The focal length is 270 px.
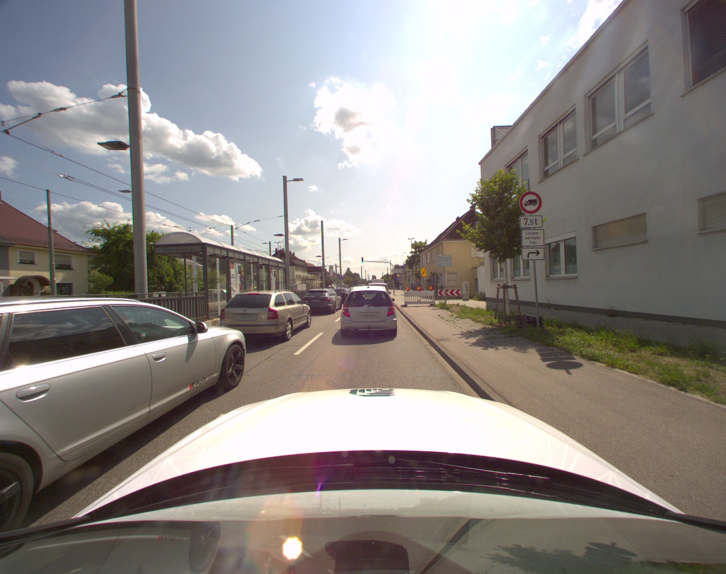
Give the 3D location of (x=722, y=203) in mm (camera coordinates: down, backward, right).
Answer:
(-1960, -6551, 8539)

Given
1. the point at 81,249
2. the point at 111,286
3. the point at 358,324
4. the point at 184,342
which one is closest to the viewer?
the point at 184,342

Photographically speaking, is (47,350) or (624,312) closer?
(47,350)

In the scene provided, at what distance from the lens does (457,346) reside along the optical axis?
6136 millimetres

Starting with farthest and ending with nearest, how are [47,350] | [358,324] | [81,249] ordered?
[81,249], [358,324], [47,350]

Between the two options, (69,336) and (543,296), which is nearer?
(69,336)

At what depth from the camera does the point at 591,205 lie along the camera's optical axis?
10228 mm

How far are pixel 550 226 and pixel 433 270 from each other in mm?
21211

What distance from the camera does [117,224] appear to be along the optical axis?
104ft

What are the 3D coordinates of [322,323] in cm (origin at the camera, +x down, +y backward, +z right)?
(162, -1160, -194)

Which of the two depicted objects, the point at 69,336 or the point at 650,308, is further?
the point at 650,308

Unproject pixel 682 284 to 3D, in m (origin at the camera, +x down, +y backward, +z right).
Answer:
(-0.01, -7.36, 8.51)

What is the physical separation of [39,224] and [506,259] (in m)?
43.7

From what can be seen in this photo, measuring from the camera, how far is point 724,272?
647 centimetres

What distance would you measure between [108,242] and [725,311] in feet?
154

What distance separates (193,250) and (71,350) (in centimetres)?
784

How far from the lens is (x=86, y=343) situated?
247 centimetres

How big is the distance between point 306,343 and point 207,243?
5.28m

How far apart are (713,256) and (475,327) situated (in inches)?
229

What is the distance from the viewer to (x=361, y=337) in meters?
8.26

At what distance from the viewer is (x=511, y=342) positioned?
21.1 feet

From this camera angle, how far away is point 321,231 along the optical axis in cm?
3066

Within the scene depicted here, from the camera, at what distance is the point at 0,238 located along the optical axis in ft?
76.3
